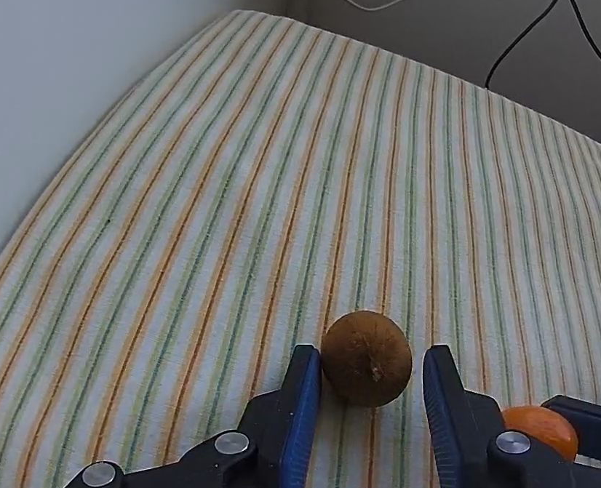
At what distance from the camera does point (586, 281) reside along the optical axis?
0.571 ft

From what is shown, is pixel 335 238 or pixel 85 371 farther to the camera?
pixel 335 238

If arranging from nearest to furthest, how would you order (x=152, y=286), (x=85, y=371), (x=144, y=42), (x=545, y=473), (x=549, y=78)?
(x=545, y=473) < (x=85, y=371) < (x=152, y=286) < (x=144, y=42) < (x=549, y=78)

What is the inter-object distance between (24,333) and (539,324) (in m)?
0.182

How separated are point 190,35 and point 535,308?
0.227 m

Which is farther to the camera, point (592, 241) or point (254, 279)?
point (592, 241)

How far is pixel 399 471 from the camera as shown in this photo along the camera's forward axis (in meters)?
0.113

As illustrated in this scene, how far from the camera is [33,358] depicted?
0.112m

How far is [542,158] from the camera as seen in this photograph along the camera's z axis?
0.736 feet

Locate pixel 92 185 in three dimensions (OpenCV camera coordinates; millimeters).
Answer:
(-79, -21, 153)

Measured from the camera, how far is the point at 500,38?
1.274 feet

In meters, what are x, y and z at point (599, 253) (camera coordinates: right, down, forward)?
(0.148, 0.005, 0.186)

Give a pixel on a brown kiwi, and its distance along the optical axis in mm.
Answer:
(365, 368), 111 mm

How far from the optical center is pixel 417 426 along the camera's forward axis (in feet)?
0.401

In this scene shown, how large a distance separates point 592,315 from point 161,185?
18.6 cm

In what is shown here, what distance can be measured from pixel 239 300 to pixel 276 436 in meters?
0.060

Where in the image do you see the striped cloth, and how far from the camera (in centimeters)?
(309, 197), 17.0 centimeters

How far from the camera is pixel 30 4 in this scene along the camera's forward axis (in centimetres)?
10.2

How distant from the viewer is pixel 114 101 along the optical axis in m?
0.183
